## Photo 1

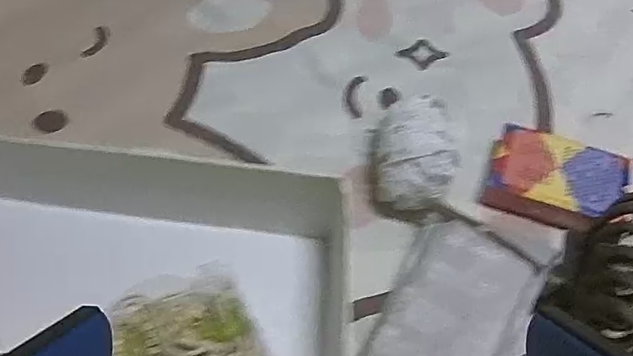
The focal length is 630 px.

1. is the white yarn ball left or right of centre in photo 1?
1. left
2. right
2
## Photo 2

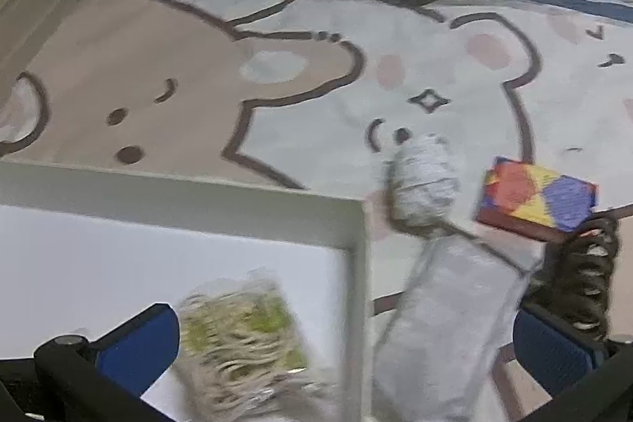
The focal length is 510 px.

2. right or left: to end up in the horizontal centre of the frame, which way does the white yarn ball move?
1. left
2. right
1
